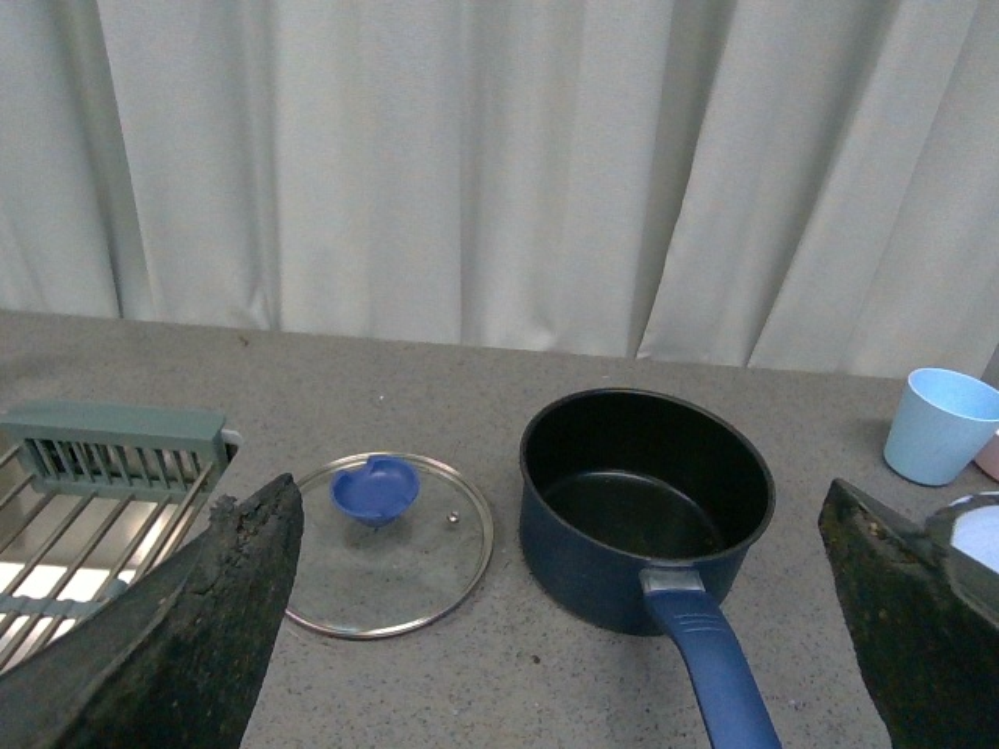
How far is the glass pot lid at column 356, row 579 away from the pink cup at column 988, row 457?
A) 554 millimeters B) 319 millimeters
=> A
